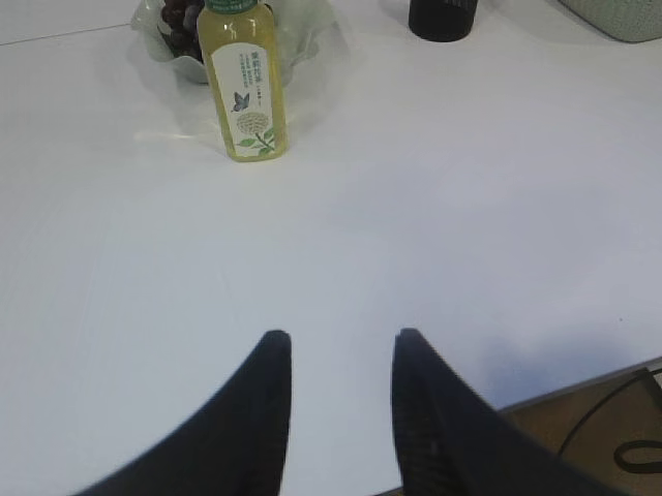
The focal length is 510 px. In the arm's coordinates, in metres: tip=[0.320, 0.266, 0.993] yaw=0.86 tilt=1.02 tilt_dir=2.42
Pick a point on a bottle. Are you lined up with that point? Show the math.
Bottle: pixel (235, 28)
Spot straight below the gripper: below the image
Error right in the image: about -0.077 m
Error up in the image: about 0.314 m
Image right, in the arm's axes = (cos(yaw), sin(yaw)) = (cos(0.86), sin(0.86)) = (0.652, 0.758)
Image up, in the arm's axes = (-sin(yaw), cos(yaw)) = (-0.758, 0.652)
Move = error right * image right + error up * image up = -0.077 * (0.652, 0.758) + 0.314 * (-0.758, 0.652) = (-0.288, 0.146) m
Goal = tip + move = (0.320, 0.266) + (-0.288, 0.146) = (0.032, 0.412) m
Distance to move = sqrt((-0.288)^2 + 0.146^2) = 0.323 m
Lined up (within 0.02 m)? 0.323 >= 0.02, so no
